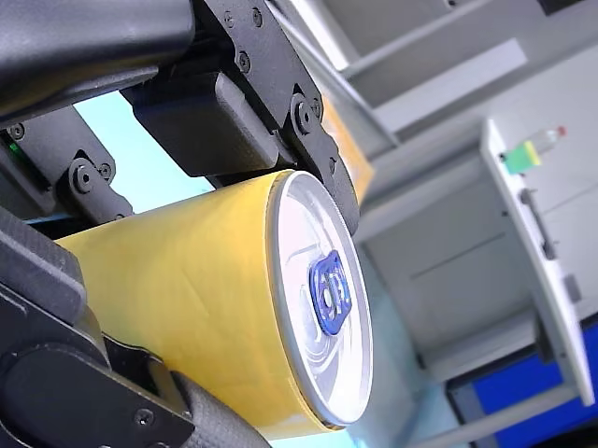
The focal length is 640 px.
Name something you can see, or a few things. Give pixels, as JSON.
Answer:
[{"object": "can", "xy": [206, 308]}]

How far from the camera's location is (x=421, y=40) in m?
2.355

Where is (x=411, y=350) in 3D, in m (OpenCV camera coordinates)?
(0.635, 0.387, 2.485)

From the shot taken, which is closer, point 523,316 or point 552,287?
point 552,287

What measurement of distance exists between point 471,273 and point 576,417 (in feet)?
2.946

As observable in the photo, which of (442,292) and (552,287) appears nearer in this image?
(552,287)

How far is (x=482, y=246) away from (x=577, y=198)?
45.0 cm

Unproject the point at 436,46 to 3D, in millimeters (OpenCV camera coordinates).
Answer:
(738, -851, 2342)

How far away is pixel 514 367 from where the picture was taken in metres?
2.394

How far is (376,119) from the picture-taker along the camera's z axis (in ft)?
7.344

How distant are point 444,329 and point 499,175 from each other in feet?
3.782

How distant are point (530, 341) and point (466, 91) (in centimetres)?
105.7

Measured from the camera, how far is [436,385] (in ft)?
8.437

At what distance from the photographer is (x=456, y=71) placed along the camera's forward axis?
92.71 inches

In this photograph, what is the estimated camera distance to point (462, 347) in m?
2.450

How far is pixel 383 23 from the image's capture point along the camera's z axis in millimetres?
2356

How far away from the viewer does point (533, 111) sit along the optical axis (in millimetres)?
2081
